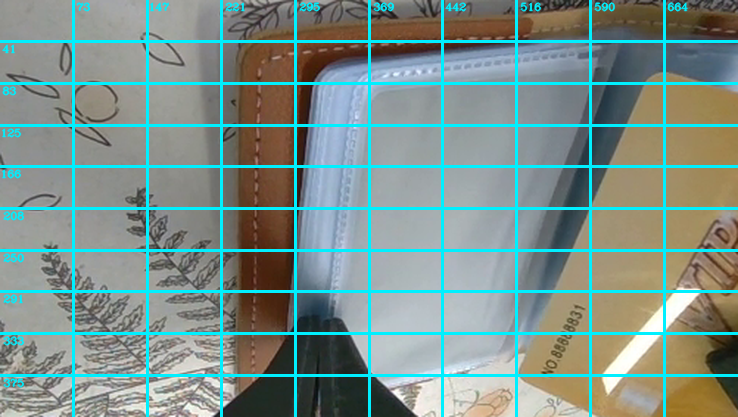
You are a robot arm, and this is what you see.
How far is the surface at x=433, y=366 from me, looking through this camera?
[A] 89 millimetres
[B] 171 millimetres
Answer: [B]
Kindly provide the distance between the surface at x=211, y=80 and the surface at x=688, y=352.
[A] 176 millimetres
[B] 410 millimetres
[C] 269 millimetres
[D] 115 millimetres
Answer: [D]
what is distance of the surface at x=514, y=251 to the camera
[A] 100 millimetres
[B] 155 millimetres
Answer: [B]
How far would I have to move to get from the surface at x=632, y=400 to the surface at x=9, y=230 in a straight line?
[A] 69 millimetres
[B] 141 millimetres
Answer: [B]
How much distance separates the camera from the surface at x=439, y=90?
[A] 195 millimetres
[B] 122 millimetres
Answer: [B]
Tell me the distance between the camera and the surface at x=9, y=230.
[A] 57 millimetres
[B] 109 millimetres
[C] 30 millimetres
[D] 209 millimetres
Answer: [B]
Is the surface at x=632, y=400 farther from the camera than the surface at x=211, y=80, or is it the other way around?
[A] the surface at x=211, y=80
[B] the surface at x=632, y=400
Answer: [B]
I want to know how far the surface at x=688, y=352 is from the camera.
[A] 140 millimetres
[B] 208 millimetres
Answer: [A]
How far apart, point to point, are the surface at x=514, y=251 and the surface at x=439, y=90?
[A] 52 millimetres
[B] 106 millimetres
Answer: [A]
